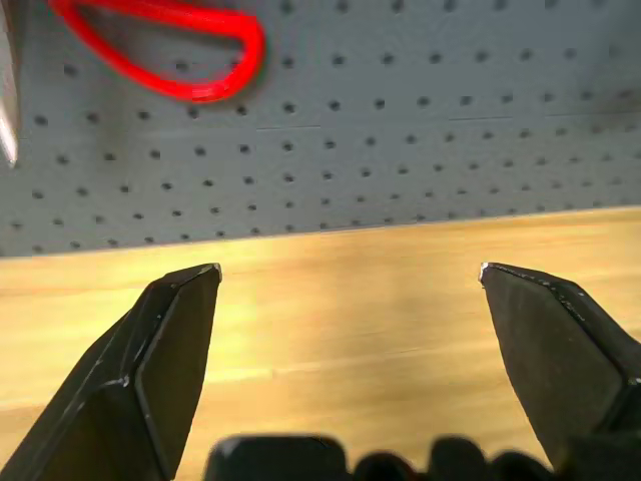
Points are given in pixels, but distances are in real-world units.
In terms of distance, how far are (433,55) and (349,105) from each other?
0.051 metres

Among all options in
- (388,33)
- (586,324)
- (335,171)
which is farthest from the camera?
(335,171)

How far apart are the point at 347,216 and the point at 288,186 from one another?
0.164 feet

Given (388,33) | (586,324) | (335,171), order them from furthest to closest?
(335,171)
(388,33)
(586,324)

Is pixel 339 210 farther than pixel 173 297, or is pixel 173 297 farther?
pixel 339 210

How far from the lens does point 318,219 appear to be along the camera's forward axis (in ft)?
0.916

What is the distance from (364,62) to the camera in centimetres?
20.3

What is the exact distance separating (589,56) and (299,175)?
177 millimetres

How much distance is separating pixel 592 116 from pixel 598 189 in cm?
7.2

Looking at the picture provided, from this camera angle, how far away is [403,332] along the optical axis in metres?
0.242

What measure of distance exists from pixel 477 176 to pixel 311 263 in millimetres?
129

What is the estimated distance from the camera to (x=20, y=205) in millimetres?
242

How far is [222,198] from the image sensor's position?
257mm

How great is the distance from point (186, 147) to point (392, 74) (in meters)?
0.121

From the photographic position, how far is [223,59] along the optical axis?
183 mm

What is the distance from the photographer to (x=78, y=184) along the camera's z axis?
23.5 cm

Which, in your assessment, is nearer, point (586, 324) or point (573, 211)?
point (586, 324)

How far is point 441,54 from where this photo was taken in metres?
0.207

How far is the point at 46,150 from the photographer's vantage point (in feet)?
0.709

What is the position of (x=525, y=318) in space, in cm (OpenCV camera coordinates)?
(4.4, 1.6, 8.5)

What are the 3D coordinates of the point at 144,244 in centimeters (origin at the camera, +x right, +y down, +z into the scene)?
(-12.3, 0.1, 27.5)

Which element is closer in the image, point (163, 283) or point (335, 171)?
point (163, 283)

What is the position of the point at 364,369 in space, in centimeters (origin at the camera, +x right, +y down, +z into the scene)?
(2.5, 7.3, 22.8)
